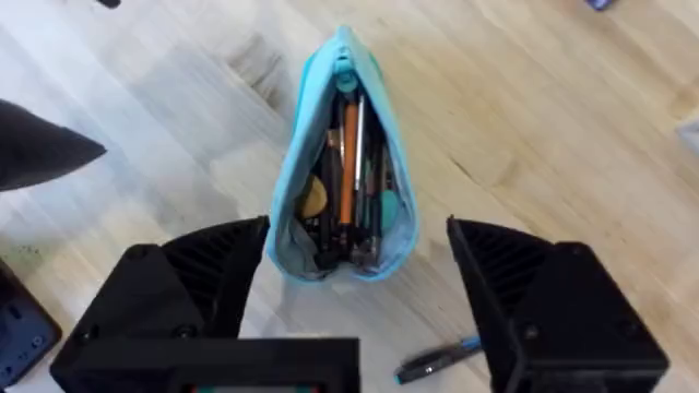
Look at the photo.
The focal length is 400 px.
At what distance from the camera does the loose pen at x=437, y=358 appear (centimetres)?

Around 36 cm.

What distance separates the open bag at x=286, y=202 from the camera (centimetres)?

Around 31 cm.

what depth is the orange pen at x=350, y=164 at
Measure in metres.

Around 0.36 m.

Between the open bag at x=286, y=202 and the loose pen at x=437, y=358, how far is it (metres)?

Around 0.20 m.

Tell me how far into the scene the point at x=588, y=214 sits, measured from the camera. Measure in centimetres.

Around 39 cm.

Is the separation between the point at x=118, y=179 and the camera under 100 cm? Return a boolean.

True

